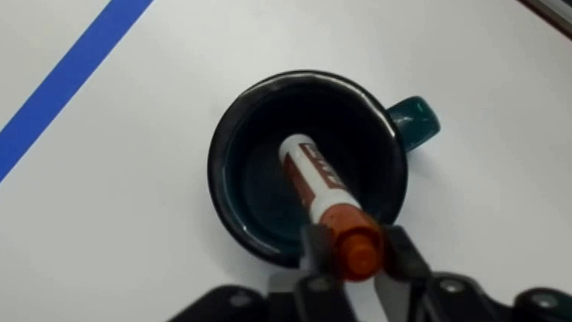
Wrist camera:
- camera range to the surface at (404, 46): 38 centimetres
- camera range to the surface at (477, 314): 12 centimetres
- camera range to the surface at (450, 217): 37 centimetres
- camera range to the surface at (114, 78): 38 centimetres
- camera range to the surface at (60, 25): 39 centimetres
- camera range to the surface at (527, 40): 39 centimetres
- sensor-to-surface at (518, 27) distance: 39 centimetres
